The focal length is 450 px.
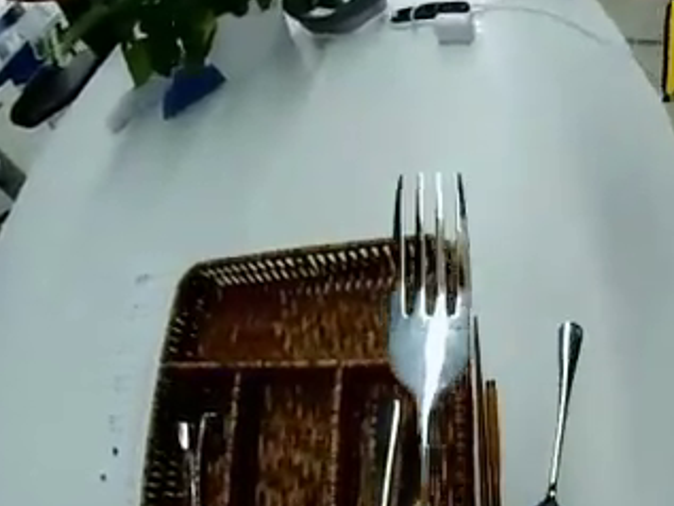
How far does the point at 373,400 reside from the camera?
32.2 cm

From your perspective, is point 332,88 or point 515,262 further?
point 332,88

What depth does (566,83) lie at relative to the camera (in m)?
0.448

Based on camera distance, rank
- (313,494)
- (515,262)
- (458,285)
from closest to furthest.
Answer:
(458,285), (313,494), (515,262)

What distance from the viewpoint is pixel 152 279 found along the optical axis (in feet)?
1.631

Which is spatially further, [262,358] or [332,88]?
[332,88]

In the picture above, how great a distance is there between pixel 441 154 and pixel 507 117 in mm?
87

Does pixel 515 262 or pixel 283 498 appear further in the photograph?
pixel 515 262

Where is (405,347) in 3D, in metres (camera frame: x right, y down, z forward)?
(0.020, 0.028, 0.130)

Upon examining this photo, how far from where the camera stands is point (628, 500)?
0.222 m

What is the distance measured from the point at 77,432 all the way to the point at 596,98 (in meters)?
0.696

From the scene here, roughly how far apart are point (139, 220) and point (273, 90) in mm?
259

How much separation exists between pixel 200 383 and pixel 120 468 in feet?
0.487

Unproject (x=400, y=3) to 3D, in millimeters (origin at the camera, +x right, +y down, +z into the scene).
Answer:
(87, -421, 665)

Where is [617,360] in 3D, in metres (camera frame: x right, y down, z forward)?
(0.205, 0.078, 0.278)

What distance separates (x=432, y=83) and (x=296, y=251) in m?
0.289

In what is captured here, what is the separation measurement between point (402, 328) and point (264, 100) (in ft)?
1.812

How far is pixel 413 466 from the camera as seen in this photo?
0.286 m

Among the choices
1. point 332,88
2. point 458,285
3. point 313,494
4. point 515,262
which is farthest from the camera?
point 332,88

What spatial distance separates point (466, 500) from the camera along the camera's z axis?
257 mm

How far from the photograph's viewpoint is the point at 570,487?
0.244 meters

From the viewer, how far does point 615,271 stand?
0.315 m

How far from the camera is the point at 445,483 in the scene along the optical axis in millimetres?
267
